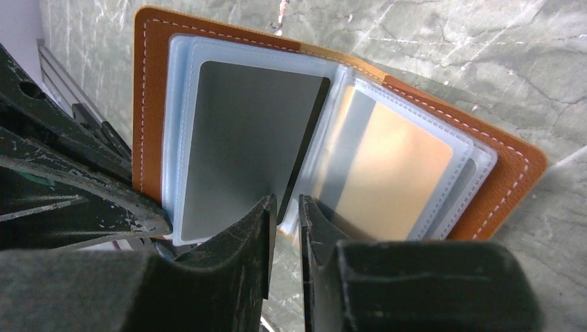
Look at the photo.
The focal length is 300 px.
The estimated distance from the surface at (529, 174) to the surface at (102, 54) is 38 cm.
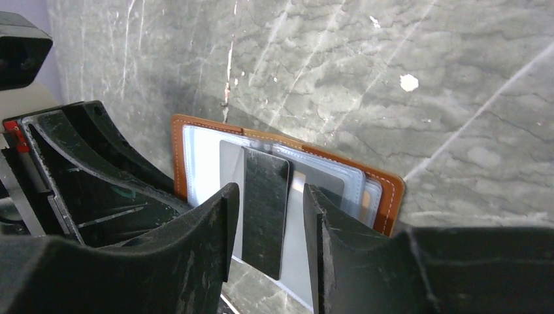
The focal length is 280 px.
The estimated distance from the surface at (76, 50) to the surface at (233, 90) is 37 cm.
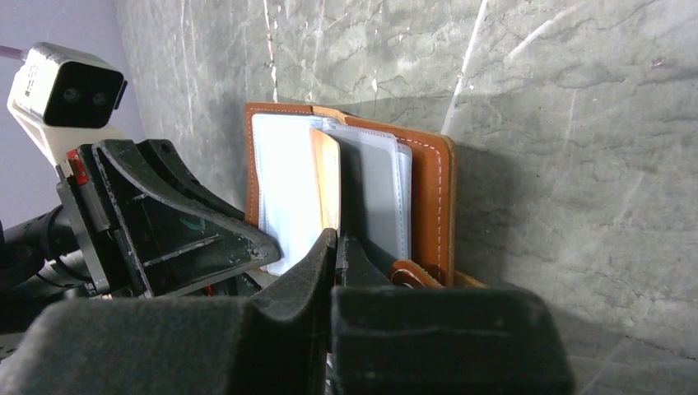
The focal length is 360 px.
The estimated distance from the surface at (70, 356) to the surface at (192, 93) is 34 cm.
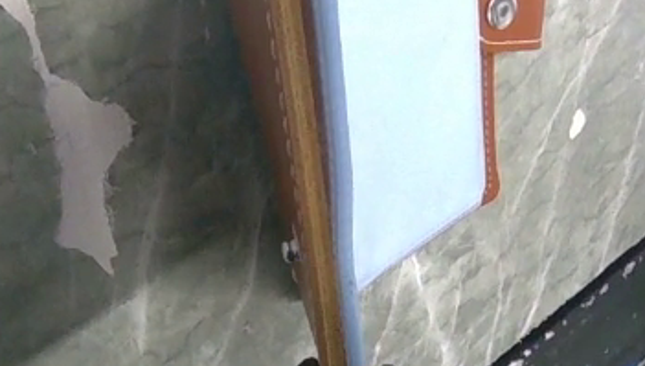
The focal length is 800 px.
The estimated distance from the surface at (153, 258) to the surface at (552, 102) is 15 cm.
